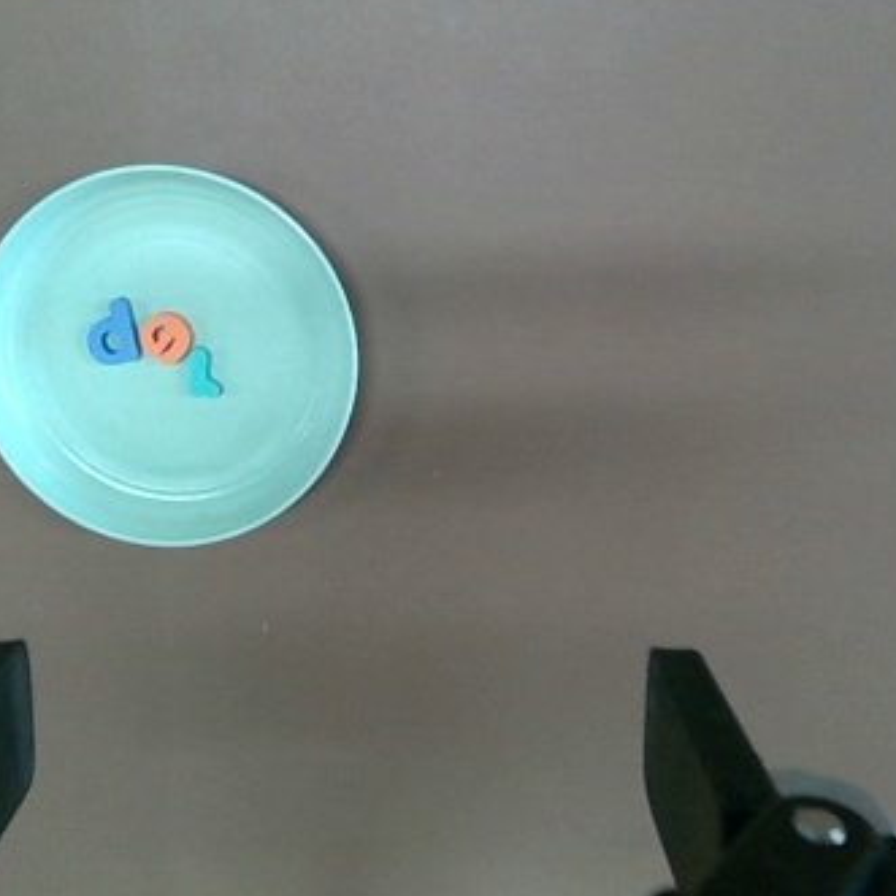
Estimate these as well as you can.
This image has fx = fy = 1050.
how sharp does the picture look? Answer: a bit soft and grainy
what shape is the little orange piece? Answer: it's shaped like a rounded letter e.
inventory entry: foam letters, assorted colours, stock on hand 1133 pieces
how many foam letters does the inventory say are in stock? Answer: 1133 pieces
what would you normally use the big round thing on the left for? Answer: serving or eating food
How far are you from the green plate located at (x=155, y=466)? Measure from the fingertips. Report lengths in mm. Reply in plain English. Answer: The gap between the jaw tips and the green plate located at (x=155, y=466) is about 415 mm.
